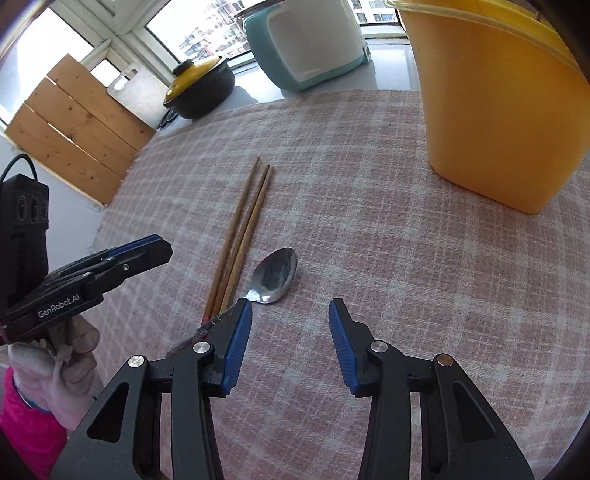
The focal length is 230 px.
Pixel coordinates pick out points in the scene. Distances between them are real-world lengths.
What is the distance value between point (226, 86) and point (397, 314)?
47.4 centimetres

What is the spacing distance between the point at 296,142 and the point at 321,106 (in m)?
0.065

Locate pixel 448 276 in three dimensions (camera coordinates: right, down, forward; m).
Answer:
(0.103, 0.020, 0.122)

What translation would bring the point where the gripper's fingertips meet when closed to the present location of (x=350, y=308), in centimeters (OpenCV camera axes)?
(3.9, 0.5, 1.5)

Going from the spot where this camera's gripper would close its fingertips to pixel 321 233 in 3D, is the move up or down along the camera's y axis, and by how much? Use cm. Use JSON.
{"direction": "up", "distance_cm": 4.5}

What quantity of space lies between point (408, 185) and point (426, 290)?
8.2 cm

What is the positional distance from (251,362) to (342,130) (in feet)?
0.748

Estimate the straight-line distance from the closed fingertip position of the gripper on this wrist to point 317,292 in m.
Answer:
0.034

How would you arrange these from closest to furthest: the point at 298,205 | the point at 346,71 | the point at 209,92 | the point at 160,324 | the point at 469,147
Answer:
the point at 469,147, the point at 298,205, the point at 160,324, the point at 346,71, the point at 209,92

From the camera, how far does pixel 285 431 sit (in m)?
0.124

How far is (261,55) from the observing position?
0.195 m

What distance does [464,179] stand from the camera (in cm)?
12.6

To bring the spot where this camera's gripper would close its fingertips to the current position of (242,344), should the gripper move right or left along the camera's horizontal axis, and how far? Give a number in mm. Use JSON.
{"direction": "left", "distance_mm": 22}

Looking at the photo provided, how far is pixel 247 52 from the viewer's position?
42.5cm

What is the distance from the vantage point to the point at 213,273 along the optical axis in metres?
0.207

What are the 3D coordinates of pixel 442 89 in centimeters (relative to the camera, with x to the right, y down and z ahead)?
(8.0, -8.3, 7.8)

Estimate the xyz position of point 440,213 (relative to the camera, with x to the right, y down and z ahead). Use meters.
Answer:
(0.109, -0.023, 0.138)

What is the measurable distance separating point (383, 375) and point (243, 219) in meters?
0.185

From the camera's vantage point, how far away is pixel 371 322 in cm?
13.4

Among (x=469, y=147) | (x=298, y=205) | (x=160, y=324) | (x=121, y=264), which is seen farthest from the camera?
(x=160, y=324)

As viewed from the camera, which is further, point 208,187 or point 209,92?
point 209,92

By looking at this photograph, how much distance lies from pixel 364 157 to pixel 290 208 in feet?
0.263

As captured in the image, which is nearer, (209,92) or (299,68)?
(299,68)

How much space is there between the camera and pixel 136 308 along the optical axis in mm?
246

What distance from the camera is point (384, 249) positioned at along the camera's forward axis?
14.8 cm

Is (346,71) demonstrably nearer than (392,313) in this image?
No

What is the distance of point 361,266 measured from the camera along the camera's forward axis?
151mm
